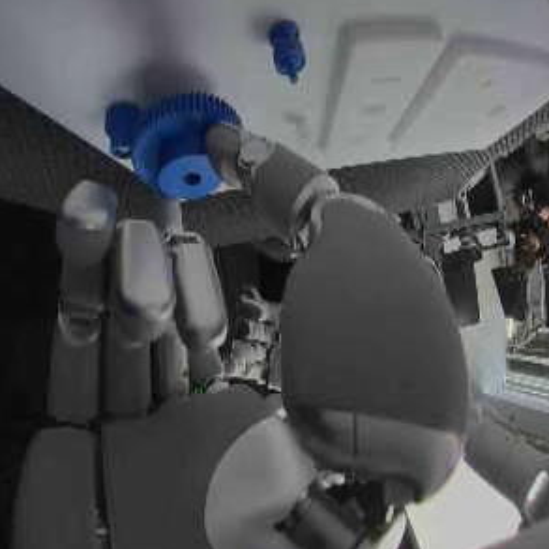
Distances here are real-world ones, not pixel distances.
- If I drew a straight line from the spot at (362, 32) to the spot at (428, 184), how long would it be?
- 36.3 cm or so.
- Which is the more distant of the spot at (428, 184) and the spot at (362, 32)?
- It's the spot at (428, 184).
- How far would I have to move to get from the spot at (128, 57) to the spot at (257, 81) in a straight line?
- Straight line: 6.7 cm.
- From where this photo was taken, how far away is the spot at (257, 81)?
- It's roughly 11.8 cm from the lens.
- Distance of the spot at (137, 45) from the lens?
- The spot at (137, 45) sits about 7.7 cm away.
